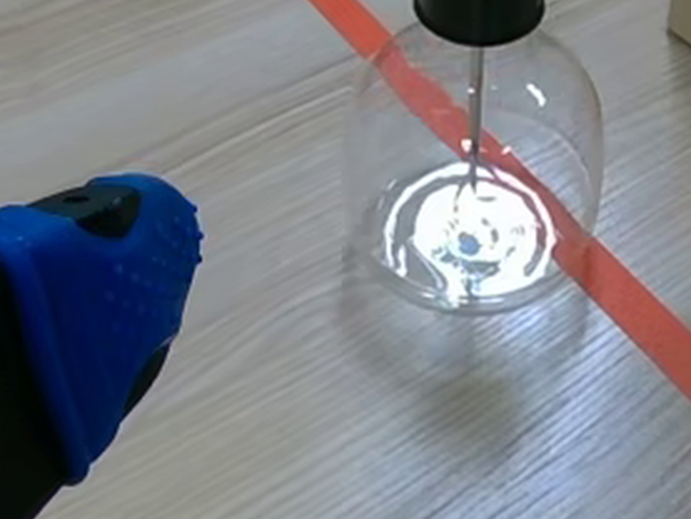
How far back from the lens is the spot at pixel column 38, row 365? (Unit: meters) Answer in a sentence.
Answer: The estimated depth of the spot at pixel column 38, row 365 from the camera is 0.092 m.
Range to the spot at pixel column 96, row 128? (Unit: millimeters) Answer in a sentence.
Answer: Measured from the camera, the spot at pixel column 96, row 128 is 434 mm away.
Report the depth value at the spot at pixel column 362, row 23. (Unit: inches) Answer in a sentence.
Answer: In camera coordinates, the spot at pixel column 362, row 23 has a depth of 18.1 in.
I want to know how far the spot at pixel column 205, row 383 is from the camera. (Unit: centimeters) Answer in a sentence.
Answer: The spot at pixel column 205, row 383 lies at roughly 35.7 cm from the camera.
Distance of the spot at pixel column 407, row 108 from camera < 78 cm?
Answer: yes
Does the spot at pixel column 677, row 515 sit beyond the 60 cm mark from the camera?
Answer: no
